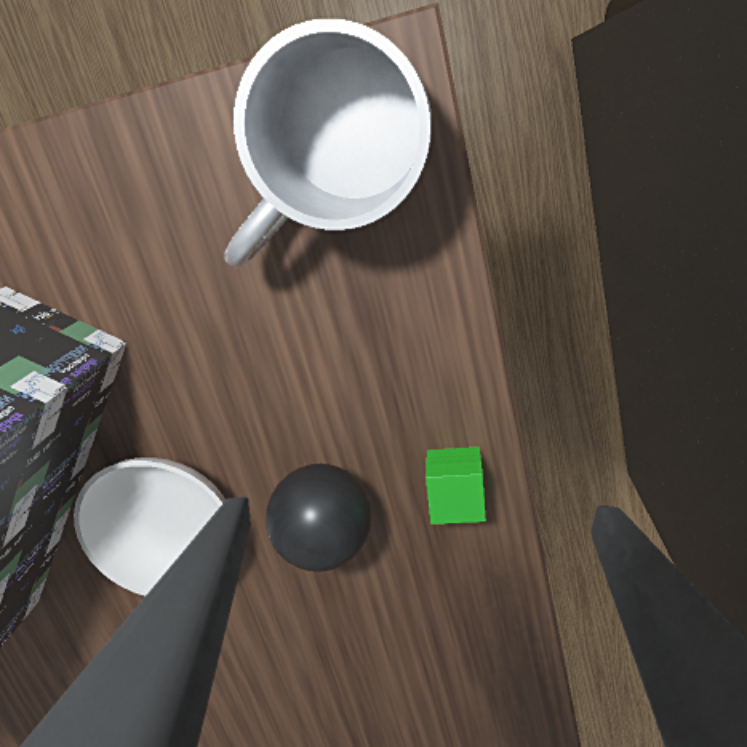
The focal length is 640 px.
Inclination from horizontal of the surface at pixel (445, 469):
88 deg
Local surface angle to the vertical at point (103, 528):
35 deg
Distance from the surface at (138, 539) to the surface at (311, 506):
0.137 metres
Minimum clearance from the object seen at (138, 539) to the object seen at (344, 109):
0.122 metres
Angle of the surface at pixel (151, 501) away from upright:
90 deg
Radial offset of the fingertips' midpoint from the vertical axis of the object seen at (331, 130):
0.080 metres
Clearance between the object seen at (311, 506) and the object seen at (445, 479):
0.032 metres
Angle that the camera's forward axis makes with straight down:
23 deg
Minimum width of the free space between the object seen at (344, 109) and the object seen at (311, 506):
0.114 metres
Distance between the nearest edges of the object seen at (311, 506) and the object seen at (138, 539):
0.021 metres
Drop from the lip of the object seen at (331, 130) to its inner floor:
0.063 metres
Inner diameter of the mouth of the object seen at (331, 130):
0.066 metres
